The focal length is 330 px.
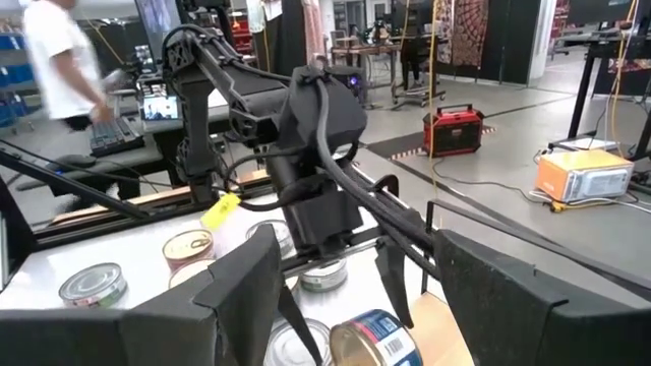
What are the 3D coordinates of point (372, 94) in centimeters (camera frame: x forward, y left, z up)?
(537.0, -70.6, 148.4)

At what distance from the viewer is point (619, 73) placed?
7.325 feet

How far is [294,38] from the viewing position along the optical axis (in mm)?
3582

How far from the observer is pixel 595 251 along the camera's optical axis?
1.74 meters

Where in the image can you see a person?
(61, 61)

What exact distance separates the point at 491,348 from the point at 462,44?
6.55 metres

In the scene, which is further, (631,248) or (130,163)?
(631,248)

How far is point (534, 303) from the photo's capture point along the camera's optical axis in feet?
0.20

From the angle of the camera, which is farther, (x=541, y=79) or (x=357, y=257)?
(x=541, y=79)

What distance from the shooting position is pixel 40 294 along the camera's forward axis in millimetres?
552

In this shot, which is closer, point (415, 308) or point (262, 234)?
point (262, 234)

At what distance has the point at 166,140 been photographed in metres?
1.00

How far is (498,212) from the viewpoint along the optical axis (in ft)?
7.05

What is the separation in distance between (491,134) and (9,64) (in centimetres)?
587.9

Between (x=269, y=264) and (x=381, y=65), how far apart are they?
580.3 cm

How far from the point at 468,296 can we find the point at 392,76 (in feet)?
17.65

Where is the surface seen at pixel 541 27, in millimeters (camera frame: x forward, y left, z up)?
(4928, -3214, 2380)

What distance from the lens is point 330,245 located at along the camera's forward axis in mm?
290
